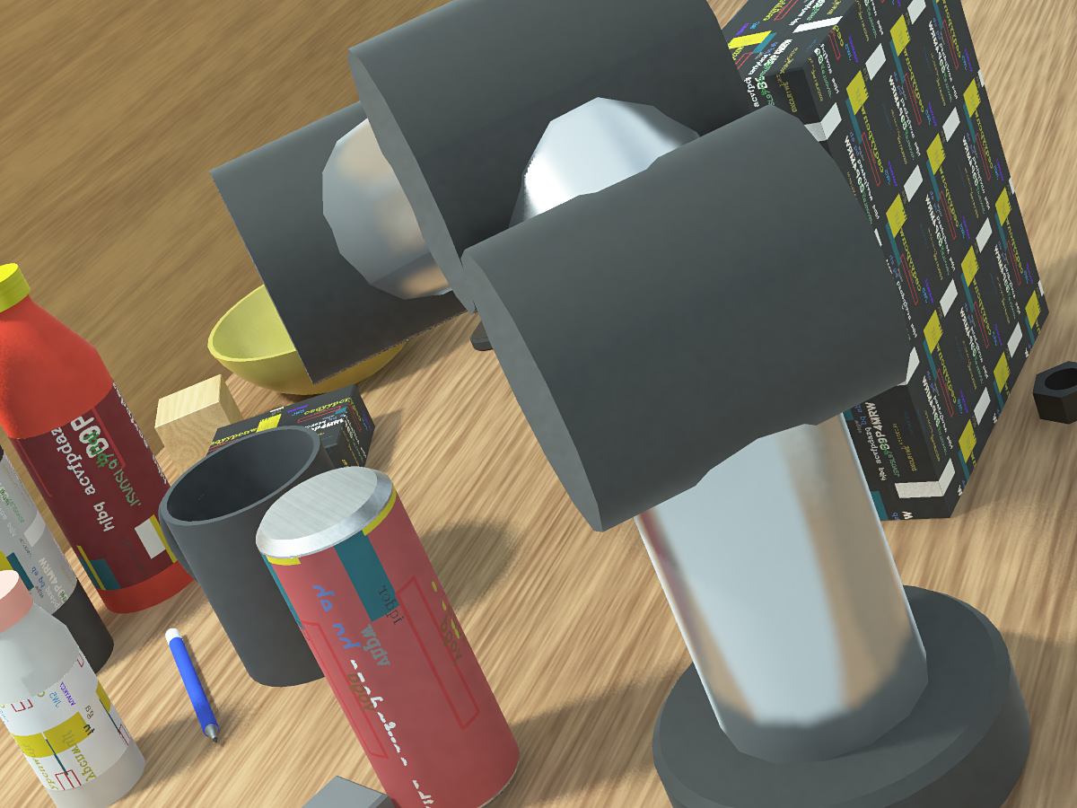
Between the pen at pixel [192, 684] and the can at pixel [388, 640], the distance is 22 cm.
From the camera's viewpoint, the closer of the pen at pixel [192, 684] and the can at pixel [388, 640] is the can.
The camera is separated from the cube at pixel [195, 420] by 106 cm.
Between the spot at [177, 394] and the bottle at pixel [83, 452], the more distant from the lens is the spot at [177, 394].
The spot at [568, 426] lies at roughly 52 cm from the camera.
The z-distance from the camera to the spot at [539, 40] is 58 cm.
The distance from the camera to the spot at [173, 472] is 109 cm.
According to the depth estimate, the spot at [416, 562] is 67 cm from the camera.
